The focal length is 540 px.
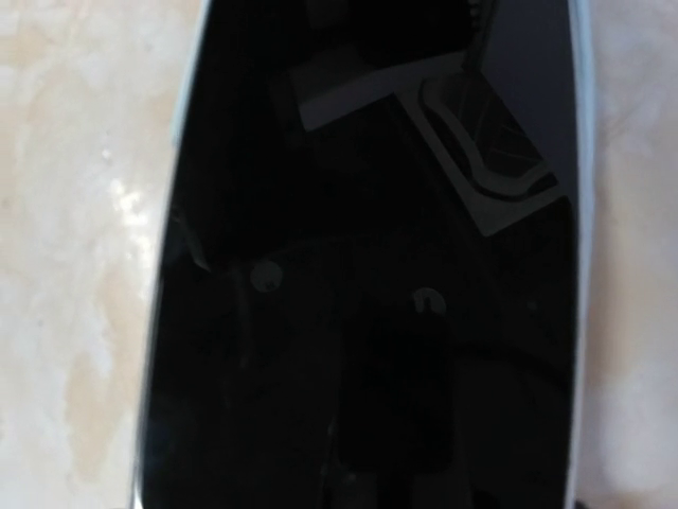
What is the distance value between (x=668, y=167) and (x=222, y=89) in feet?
0.294

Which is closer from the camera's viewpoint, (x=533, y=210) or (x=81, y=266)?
(x=533, y=210)

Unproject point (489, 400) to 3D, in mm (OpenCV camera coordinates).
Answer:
(26, 24, 87)

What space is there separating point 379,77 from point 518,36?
0.028 metres

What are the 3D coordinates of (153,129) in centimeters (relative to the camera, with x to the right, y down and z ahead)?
(-4.1, -2.8, 11.7)

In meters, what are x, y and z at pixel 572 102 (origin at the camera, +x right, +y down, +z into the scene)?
(0.044, -0.028, 0.093)

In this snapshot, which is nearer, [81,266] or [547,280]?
[547,280]

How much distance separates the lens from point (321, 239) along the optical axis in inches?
3.64

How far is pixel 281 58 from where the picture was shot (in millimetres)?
100

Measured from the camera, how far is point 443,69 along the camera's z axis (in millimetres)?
95

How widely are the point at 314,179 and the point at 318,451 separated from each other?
0.047 metres

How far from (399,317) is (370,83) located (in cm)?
4.3

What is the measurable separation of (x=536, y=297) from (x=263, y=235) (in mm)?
48

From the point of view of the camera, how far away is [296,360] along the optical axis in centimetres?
9.0

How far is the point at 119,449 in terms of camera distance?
11.1cm

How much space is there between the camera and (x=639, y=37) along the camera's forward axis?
0.328ft

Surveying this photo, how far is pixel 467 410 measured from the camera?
8.7cm

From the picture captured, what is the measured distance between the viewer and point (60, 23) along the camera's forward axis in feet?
0.409

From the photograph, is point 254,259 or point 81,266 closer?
point 254,259

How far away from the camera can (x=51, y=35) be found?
12.5 centimetres
